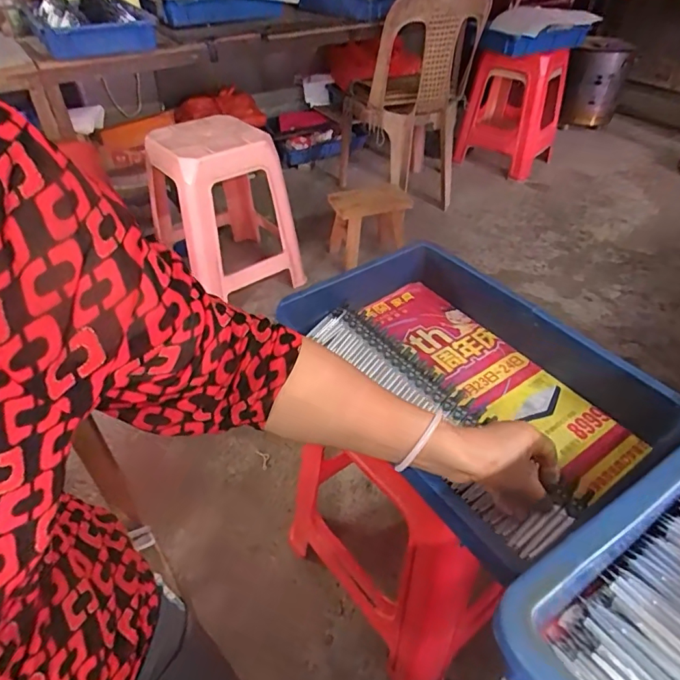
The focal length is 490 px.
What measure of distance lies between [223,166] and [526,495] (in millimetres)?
1076

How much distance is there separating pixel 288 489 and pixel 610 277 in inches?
47.29

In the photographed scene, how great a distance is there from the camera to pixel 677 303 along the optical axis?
146.6 centimetres

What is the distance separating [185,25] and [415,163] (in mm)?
996

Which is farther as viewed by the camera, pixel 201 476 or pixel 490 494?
pixel 201 476

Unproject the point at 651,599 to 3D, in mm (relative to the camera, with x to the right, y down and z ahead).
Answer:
(163, 136, 256)

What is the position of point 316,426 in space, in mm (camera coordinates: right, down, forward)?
(-19, 72, 407)

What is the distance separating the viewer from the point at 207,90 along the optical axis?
5.763 feet

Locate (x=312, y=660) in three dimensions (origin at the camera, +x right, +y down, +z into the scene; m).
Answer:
(-0.045, 0.526, 0.808)

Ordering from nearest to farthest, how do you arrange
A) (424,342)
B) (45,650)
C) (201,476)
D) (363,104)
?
1. (45,650)
2. (424,342)
3. (201,476)
4. (363,104)

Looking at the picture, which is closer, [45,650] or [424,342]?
[45,650]

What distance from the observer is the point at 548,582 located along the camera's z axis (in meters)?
0.225

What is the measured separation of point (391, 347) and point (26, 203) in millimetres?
470

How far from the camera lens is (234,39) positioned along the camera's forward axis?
4.267 ft

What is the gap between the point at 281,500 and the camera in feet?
3.381

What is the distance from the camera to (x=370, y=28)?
1.473 metres

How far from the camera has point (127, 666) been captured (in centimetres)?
33.9

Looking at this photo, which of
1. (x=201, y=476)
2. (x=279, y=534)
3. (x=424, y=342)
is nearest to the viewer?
(x=424, y=342)

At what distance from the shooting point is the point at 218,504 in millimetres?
1027

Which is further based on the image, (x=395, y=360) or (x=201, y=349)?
(x=395, y=360)

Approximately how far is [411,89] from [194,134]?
29.65 inches

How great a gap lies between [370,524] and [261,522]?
22.1cm

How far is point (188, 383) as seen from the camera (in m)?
0.329
